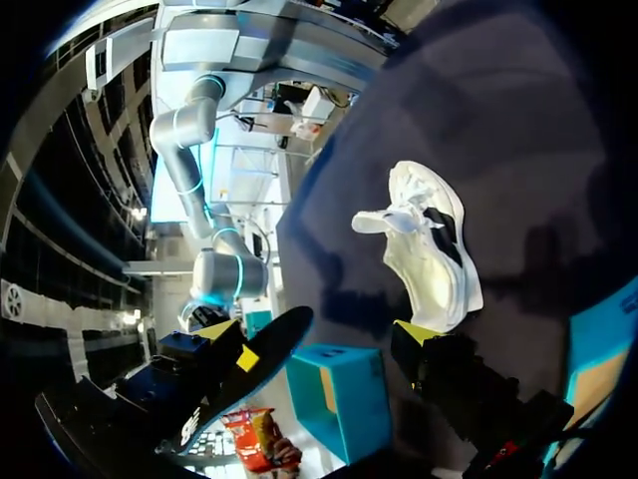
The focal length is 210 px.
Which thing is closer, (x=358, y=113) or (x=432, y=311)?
(x=432, y=311)

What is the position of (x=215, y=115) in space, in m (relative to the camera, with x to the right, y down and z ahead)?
(-0.273, -0.348, 0.442)

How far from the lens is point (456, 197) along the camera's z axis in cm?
27.6

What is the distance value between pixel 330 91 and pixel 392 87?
211.4cm

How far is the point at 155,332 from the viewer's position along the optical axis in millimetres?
5298

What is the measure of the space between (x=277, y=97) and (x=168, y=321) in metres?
7.397

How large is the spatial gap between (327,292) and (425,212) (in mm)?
459

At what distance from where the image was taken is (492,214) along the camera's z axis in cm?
22.6

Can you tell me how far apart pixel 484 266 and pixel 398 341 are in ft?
0.838

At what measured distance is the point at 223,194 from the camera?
12.611ft

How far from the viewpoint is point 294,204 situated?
0.933 m

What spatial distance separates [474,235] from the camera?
259 millimetres

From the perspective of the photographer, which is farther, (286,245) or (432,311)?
(286,245)

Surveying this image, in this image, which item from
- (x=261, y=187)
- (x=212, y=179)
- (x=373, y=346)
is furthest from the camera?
(x=261, y=187)

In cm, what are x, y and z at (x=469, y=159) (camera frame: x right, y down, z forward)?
(24.3, -13.7, 25.3)

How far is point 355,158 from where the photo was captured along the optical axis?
0.526 m

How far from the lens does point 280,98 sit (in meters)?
2.107
